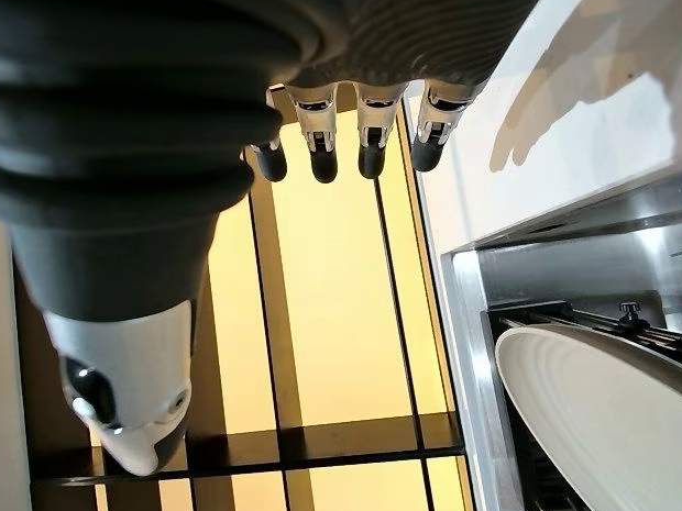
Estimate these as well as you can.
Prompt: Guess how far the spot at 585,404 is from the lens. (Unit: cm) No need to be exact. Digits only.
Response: 23

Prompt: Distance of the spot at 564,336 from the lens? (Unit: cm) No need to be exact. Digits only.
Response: 17

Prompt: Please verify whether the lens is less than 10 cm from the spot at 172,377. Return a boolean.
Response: True

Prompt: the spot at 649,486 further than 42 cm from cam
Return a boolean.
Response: False

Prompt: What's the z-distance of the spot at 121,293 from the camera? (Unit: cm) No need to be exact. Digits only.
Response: 6

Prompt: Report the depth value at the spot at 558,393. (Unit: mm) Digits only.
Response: 246

